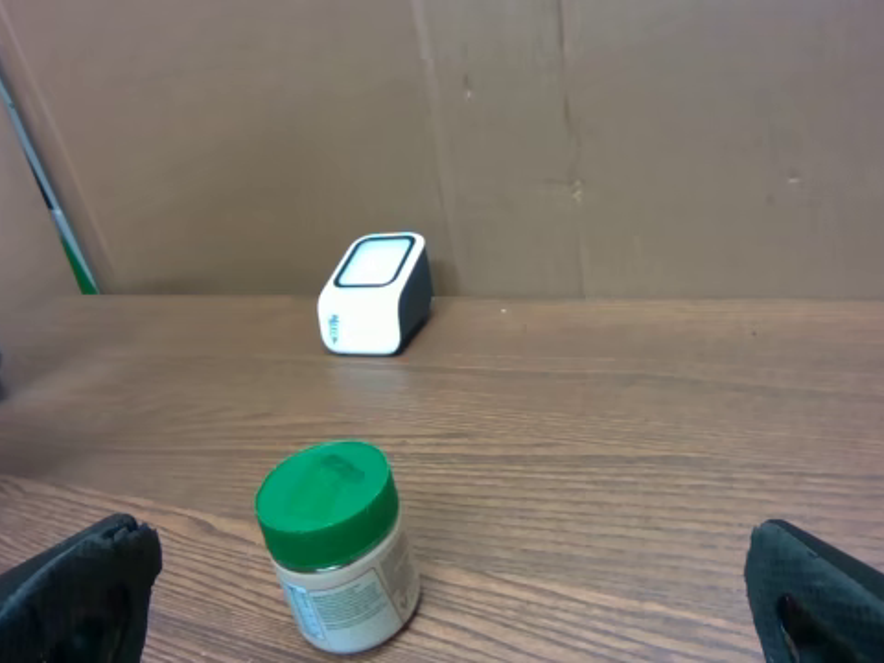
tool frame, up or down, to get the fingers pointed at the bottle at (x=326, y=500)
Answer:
down
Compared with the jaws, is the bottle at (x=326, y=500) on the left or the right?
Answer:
left
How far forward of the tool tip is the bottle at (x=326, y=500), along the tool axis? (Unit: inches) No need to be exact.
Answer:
6 inches
